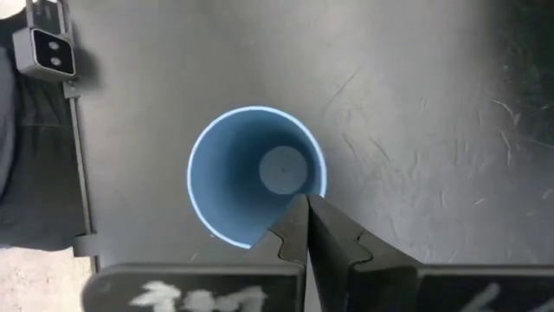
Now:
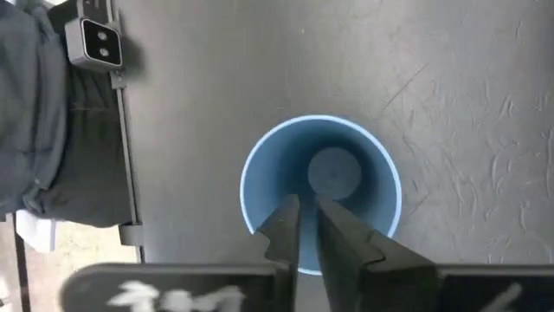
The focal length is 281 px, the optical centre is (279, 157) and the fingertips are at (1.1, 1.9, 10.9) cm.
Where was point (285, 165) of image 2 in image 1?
[233, 159]
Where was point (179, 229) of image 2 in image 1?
[136, 234]
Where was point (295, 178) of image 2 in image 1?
[246, 174]
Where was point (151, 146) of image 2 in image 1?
[105, 155]
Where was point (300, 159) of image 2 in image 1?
[250, 156]
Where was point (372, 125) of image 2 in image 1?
[314, 123]
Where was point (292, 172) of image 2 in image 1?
[243, 168]
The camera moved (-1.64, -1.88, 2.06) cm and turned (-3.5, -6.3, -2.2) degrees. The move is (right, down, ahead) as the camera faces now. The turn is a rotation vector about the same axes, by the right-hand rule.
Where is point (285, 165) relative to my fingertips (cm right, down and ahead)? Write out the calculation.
Match in image 1: (233, 159)
Lens distortion: small
With the camera's turn undone = (233, 159) rotated by (3.5, 6.3, 2.2) degrees = (265, 141)
Parallax in y = 141 − 165 = -24 px
Pixels from centre = 141 − 157 = -16 px
Depth = (focal length × move down − pixels from centre × move ahead) / parallax = (281 × (-1.88) − (-16) × 2.06) / (-24) = (-528.28 − (-32.96)) / (-24) = -495.32 / (-24) = 20.6 cm
Right of the camera = (x − centre x) × depth / focal length = (285 − 279) × 20.6 / 281 = 0.4 cm
Down from the camera = (y − centre y) × depth / focal length = (165 − 157) × 20.6 / 281 = 0.6 cm
From the fingertips = (right, down, depth) − fingertips = (0.4, 0.6, 20.6) − (1.1, 1.9, 10.9) = (-0.7, -1.3, 9.7) cm
Would closing now pinch that exact spot? no
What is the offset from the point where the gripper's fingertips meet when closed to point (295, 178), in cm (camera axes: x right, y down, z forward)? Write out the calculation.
Match in image 1: (246, 174)
Lens distortion: small
With the camera's turn undone = (246, 174) rotated by (3.5, 6.3, 2.2) degrees = (277, 156)
Parallax in y = 156 − 178 = -22 px
Pixels from centre = 156 − 157 = -1 px
Depth = (focal length × move down − pixels from centre × move ahead) / parallax = (281 × (-1.88) − (-1) × 2.06) / (-22) = (-528.28 − (-2.06)) / (-22) = -526.22 / (-22) = 23.9 cm
Right of the camera = (x − centre x) × depth / focal length = (295 − 279) × 23.9 / 281 = 1.4 cm
Down from the camera = (y − centre y) × depth / focal length = (178 − 157) × 23.9 / 281 = 1.8 cm
From the fingertips = (right, down, depth) − fingertips = (1.4, 1.8, 23.9) − (1.1, 1.9, 10.9) = (0.3, -0.1, 13.0) cm
Would closing now pinch that exact spot? no
